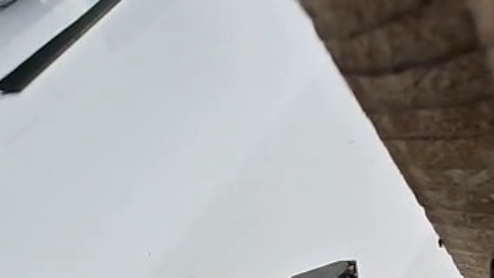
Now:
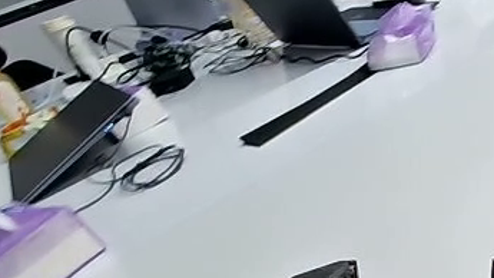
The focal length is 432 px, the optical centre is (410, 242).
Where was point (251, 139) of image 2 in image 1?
[9, 86]
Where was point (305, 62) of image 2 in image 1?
out of view
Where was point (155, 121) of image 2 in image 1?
out of view
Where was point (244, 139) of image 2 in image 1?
out of view
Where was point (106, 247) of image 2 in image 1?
out of view
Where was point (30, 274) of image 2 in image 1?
out of view
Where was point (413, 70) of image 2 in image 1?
out of view
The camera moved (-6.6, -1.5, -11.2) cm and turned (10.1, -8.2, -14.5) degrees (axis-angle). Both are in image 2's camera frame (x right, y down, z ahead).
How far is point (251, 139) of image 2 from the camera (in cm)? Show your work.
In image 1: (9, 86)
Lens distortion: small
With the camera's turn undone = (9, 86) rotated by (-10.1, 8.2, 14.5) degrees = (162, 106)
Shift in x = 162 - 251 = -89 px
Pixels from centre = 162 - 410 = -248 px
Depth = (focal length * move right - pixels from centre * move ahead) / shift = (432 * (-6.6) - (-248) * (-11.2)) / (-89) = (-2851.2 - 2777.6) / (-89) = -5628.8 / (-89) = 63.2 cm
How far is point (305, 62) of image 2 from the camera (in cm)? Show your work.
In image 1: out of view, so can't triangulate
Depth ~ 89.0 cm
